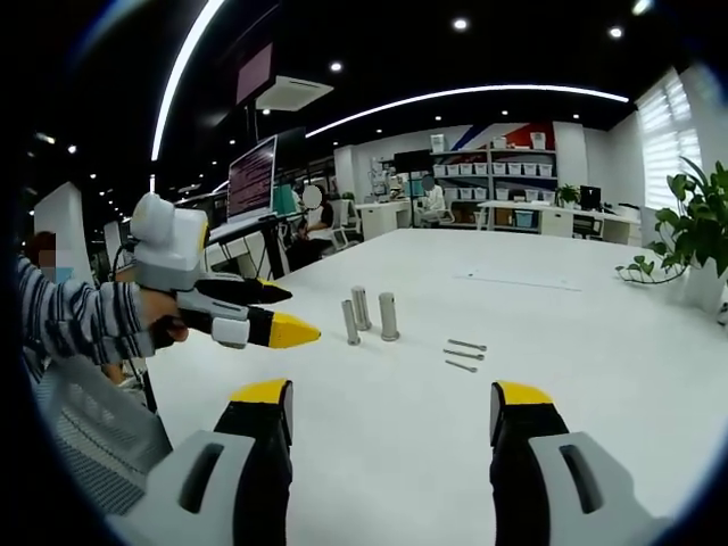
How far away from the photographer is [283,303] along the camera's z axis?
47.6cm

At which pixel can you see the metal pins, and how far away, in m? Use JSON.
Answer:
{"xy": [389, 315], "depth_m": 0.313}

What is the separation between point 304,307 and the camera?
1.468 ft

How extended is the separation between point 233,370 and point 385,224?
3398 millimetres

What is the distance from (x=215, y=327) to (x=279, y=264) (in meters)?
0.75

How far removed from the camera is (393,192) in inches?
171.82

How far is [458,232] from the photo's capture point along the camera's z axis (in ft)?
3.34

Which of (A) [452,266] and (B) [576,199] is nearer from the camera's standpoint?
(A) [452,266]

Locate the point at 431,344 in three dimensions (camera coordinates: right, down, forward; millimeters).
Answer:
(69, 87, 303)

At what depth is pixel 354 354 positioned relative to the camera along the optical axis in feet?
0.99

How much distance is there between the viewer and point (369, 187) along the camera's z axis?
597.9 cm

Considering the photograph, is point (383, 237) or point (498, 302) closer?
point (498, 302)

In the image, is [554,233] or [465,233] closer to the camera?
[465,233]

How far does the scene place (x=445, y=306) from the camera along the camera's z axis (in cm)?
39.8

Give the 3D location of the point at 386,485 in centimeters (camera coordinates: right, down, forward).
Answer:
(0.5, 15.6, 13.1)

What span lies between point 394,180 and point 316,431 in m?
4.78

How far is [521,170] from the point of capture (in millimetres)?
3893

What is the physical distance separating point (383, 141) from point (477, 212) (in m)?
3.01
